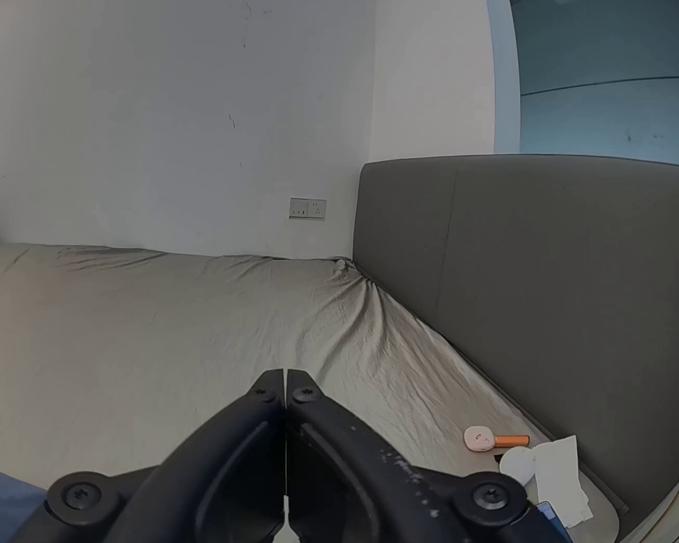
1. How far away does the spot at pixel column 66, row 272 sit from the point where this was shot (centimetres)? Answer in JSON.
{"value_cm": 79.2}
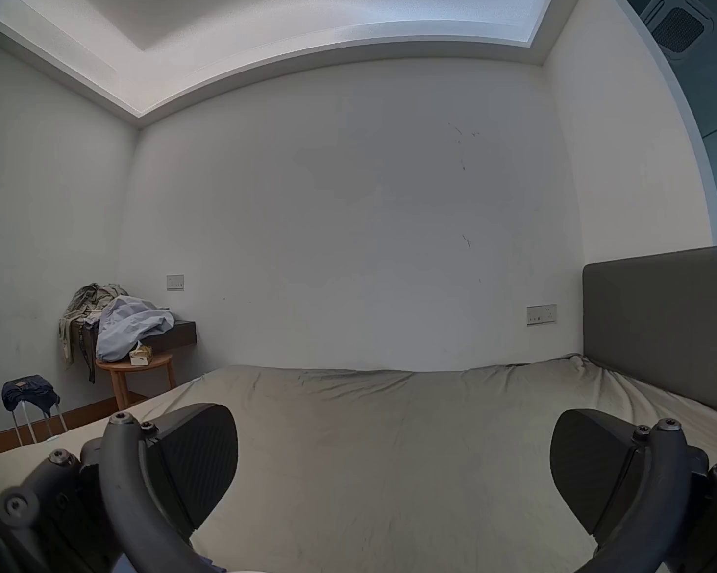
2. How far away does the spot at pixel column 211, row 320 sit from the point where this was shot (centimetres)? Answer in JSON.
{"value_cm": 157.2}
